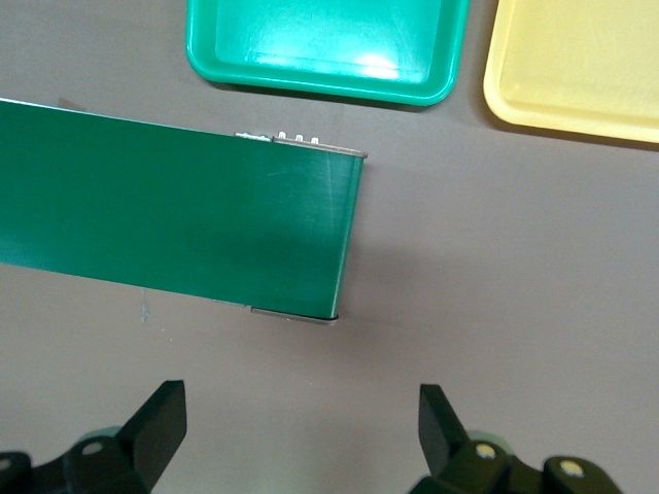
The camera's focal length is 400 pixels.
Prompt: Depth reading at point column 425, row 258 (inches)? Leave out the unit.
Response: 16.7

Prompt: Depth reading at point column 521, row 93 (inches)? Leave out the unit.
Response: 15.1

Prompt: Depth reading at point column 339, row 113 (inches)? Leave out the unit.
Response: 15.6

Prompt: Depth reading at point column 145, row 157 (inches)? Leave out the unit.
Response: 13.5

